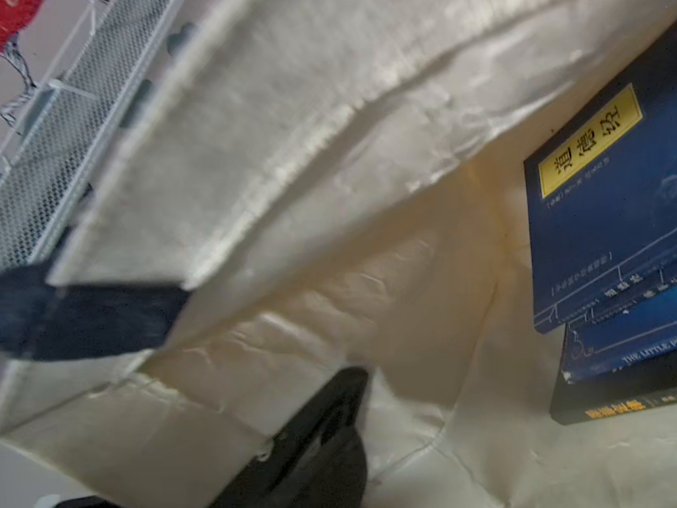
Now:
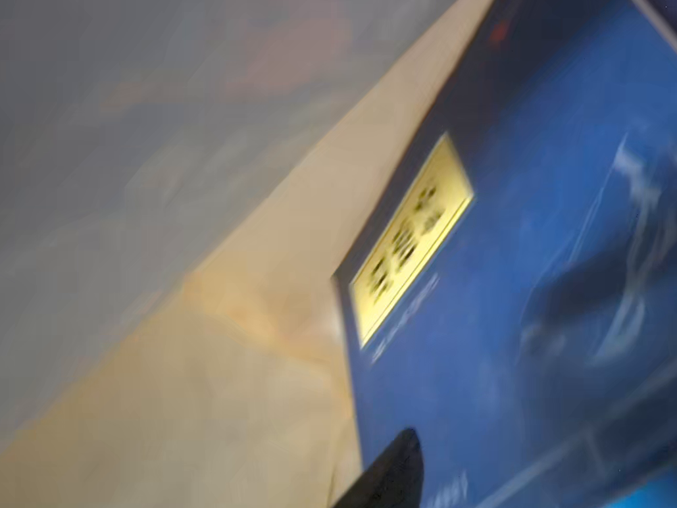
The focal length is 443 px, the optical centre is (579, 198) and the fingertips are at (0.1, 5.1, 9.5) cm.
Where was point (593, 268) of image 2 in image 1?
out of view
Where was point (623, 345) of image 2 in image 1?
out of view
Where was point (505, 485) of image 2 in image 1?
[638, 251]
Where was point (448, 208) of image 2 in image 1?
[624, 122]
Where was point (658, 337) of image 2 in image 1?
out of view
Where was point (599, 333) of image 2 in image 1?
out of view
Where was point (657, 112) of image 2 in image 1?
out of view
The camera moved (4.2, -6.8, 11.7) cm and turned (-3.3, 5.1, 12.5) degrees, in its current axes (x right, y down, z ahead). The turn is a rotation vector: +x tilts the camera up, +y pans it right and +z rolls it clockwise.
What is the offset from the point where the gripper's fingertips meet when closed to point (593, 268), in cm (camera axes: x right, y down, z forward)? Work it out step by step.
In image 1: out of view, so can't triangulate
Depth by eye: about 11.3 cm
Right of the camera = (x - centre x) * depth / focal length = (593 - 579) * 11.3 / 443 = 0.4 cm
Down from the camera = (y - centre y) * depth / focal length = (268 - 198) * 11.3 / 443 = 1.8 cm
From the fingertips = (right, down, depth) - fingertips = (0.4, 1.8, 11.3) - (0.1, 5.1, 9.5) = (0.3, -3.3, 1.8) cm
Is that point where the fingertips would close? no
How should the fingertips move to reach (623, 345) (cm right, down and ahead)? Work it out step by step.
In image 1: out of view, so can't triangulate
Depth by eye: about 10.4 cm
Right of the camera: about 1.0 cm
Down from the camera: about 3.2 cm
From the fingertips = (right, down, depth) - fingertips = (1.0, 3.2, 10.4) - (0.1, 5.1, 9.5) = (0.9, -1.9, 0.9) cm
Is that point where the fingertips would close? no
